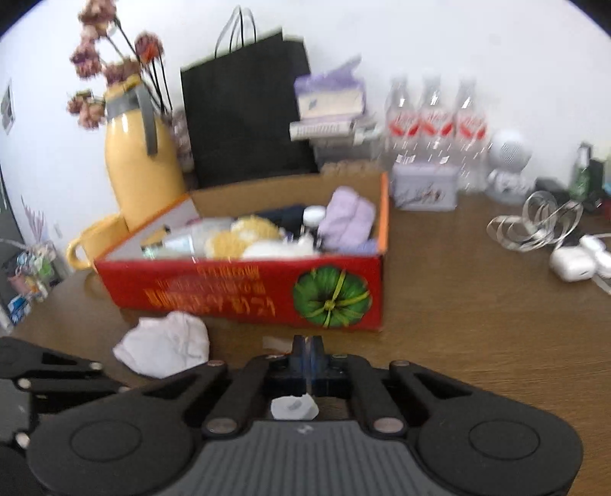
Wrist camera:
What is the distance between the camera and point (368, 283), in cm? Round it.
It's 19 centimetres away.
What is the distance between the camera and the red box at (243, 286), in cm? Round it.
It's 22 centimetres away.
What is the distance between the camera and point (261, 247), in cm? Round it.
It's 25 centimetres away.
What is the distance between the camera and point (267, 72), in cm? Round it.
It's 38 centimetres away.
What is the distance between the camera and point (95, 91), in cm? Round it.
It's 58 centimetres away.
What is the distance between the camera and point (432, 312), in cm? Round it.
It's 22 centimetres away.
